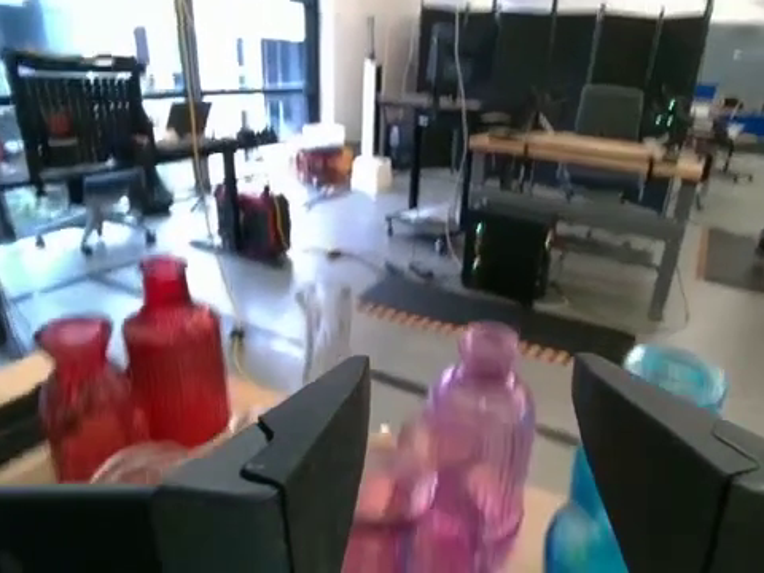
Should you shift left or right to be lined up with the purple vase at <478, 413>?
right

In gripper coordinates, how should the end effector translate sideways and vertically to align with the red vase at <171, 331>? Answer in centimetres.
17.1cm left and 8.3cm down

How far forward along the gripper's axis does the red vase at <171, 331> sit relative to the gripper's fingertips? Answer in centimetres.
19.4cm

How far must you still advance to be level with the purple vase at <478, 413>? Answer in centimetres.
11.8cm

